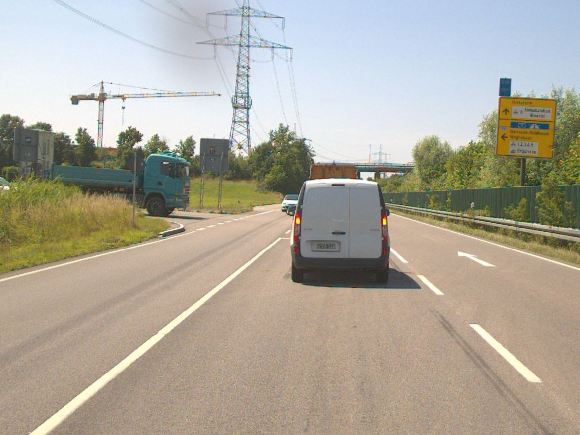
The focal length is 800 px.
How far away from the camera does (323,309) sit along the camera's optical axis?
10.7 m

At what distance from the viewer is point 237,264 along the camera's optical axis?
17.8 metres

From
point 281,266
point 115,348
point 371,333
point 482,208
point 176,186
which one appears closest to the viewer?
point 115,348

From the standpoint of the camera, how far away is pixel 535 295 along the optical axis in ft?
41.0

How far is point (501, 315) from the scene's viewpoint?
1037 centimetres

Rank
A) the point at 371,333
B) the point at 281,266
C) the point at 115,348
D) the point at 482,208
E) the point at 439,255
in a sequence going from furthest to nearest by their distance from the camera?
the point at 482,208
the point at 439,255
the point at 281,266
the point at 371,333
the point at 115,348

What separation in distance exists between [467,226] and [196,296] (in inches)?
1078

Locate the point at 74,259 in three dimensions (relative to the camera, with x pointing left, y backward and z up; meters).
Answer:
(4.94, -18.84, -0.91)

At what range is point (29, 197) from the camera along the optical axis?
2347 centimetres

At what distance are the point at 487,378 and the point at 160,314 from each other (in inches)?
193

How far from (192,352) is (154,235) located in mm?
20006

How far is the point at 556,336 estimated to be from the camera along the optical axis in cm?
884

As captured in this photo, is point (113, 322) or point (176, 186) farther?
point (176, 186)

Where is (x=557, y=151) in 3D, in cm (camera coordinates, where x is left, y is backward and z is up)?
(-1224, -3583, 287)

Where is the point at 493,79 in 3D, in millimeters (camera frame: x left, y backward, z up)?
(-8895, -34400, 5772)

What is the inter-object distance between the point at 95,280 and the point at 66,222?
12028 millimetres

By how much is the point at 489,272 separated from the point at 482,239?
513 inches

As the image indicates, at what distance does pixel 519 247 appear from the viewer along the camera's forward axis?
24616 millimetres

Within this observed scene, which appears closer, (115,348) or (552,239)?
(115,348)

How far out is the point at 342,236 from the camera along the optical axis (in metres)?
13.7

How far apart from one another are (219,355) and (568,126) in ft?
103

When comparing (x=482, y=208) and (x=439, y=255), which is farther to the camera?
(x=482, y=208)

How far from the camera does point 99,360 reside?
7.45 metres
